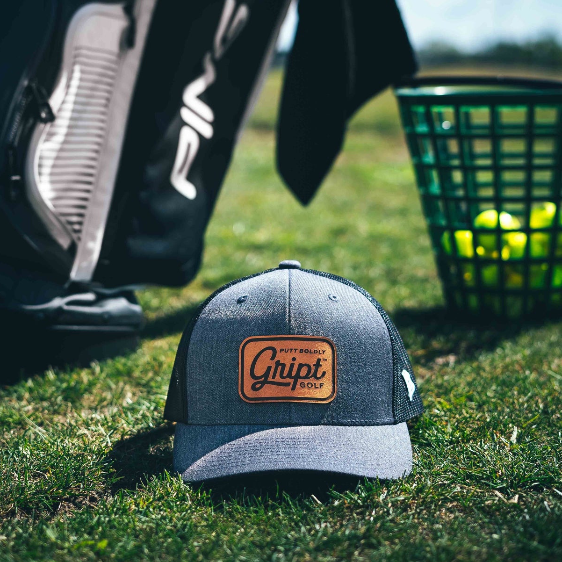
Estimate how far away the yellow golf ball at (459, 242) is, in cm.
244.7
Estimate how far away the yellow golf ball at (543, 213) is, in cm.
247.3
